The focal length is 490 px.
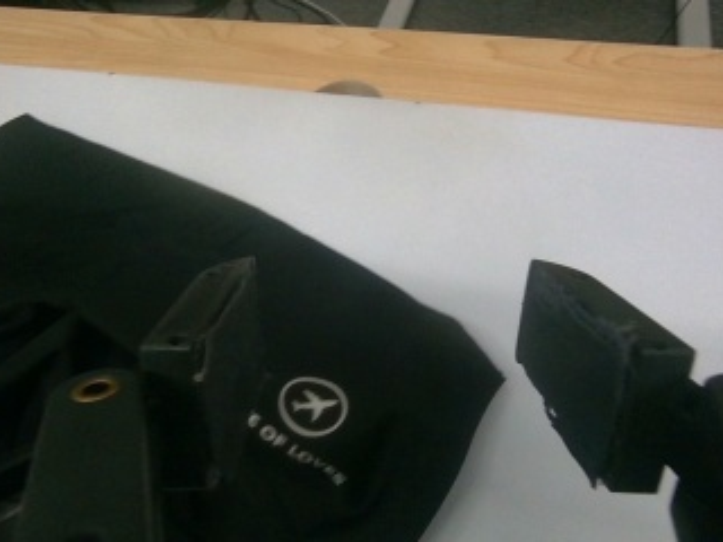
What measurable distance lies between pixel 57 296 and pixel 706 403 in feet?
0.759

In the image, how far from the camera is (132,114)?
28.5cm

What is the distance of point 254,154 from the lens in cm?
26.0

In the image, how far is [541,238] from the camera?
21.9 centimetres

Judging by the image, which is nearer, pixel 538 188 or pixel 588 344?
pixel 588 344

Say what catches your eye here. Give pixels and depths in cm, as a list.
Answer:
- small white round aeroplane logo (312, 405): 17.2 cm

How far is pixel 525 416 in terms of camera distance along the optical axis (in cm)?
17.8

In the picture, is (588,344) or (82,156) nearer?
(588,344)

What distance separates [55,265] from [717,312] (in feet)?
0.923

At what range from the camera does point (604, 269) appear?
20.8 cm

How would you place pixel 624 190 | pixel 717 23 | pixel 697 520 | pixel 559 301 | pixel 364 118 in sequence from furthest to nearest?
pixel 717 23, pixel 364 118, pixel 624 190, pixel 559 301, pixel 697 520

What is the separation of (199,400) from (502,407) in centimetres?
13.9

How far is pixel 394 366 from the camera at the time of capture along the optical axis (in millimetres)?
182

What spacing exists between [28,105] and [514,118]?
29.2 centimetres

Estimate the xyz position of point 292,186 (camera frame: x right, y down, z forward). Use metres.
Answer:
(-0.035, -0.042, 0.245)

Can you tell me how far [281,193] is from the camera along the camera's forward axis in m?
0.243

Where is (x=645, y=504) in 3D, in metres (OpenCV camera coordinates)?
(0.091, 0.075, 0.160)

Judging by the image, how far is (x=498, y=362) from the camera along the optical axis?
18.9cm
